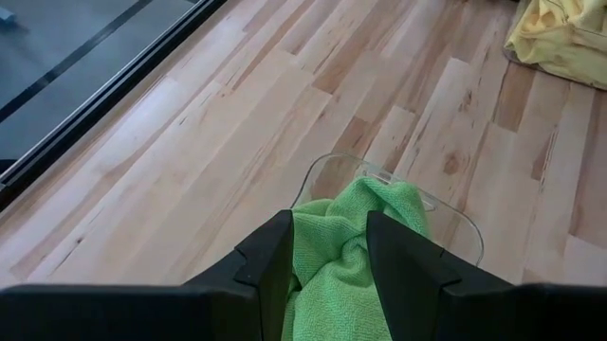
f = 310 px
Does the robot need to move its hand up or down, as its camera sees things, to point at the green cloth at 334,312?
Down.
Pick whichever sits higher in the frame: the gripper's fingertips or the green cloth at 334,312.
The gripper's fingertips.
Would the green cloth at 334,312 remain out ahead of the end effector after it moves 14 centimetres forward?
No.
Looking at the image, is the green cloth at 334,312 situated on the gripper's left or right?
Right.
